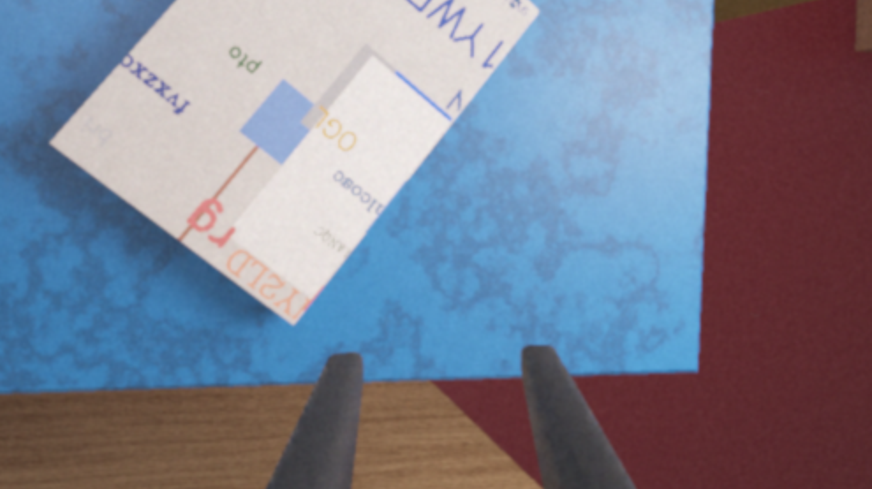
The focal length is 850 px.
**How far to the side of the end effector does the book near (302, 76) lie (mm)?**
left 53 millimetres

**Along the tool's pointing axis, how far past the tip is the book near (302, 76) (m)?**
around 0.239 metres

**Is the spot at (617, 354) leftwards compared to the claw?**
no

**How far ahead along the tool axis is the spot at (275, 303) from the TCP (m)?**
around 0.214 metres

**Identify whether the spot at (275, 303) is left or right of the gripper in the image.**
left

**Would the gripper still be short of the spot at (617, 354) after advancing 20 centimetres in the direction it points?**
yes

